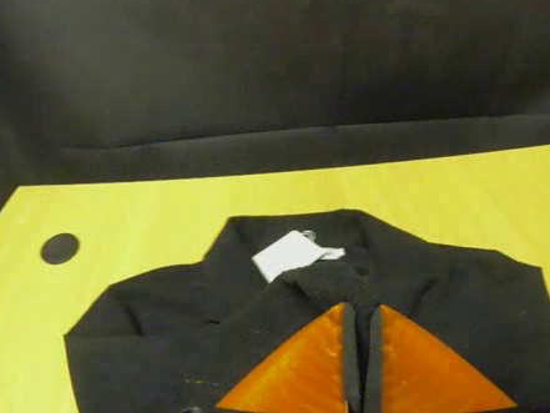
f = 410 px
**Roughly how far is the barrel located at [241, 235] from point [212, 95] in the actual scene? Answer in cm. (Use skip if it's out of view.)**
skip

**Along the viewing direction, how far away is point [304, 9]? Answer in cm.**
51.3

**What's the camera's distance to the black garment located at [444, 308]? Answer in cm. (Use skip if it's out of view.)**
28.3

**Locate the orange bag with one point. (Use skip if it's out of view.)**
skip

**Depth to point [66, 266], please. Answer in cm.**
37.9

